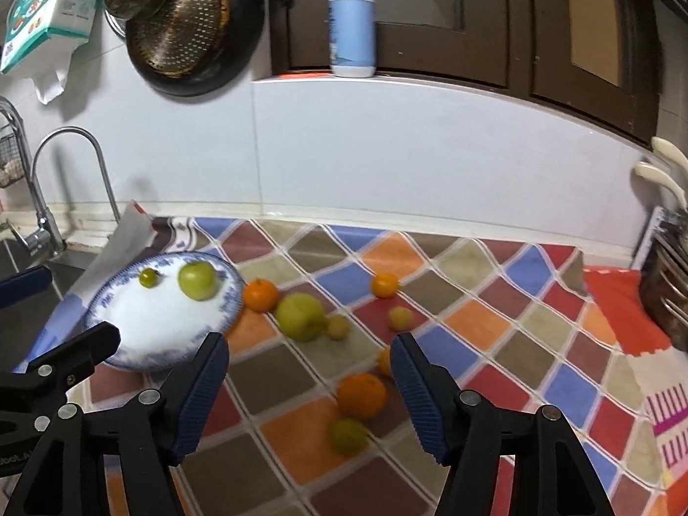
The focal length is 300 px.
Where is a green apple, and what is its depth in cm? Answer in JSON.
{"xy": [197, 279], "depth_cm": 34.4}
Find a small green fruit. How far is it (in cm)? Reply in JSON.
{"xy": [148, 277], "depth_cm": 37.8}
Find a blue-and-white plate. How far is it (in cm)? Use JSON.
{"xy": [231, 306], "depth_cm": 34.2}
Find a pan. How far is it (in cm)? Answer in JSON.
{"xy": [191, 28], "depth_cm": 28.7}
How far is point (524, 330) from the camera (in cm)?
29.8
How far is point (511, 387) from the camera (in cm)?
23.7
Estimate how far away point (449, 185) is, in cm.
38.6
